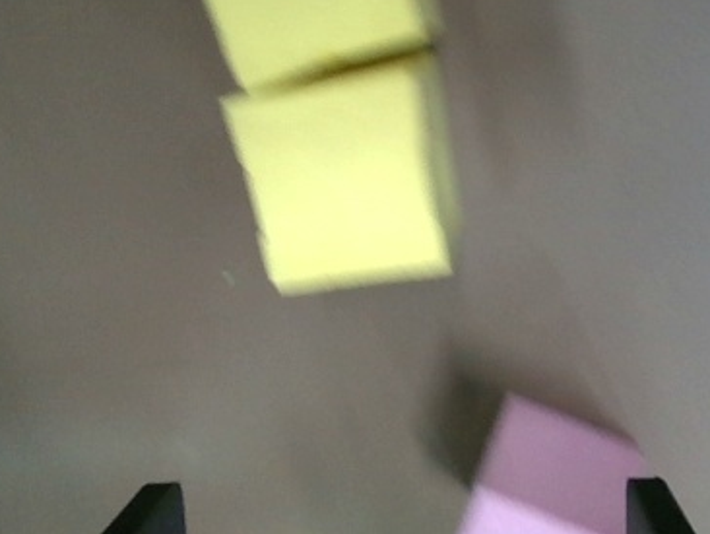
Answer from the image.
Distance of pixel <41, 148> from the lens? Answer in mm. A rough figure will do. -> 351 mm
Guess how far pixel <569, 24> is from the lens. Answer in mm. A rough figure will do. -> 251 mm
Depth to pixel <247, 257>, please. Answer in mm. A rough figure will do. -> 335 mm
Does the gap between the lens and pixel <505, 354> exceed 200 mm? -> yes
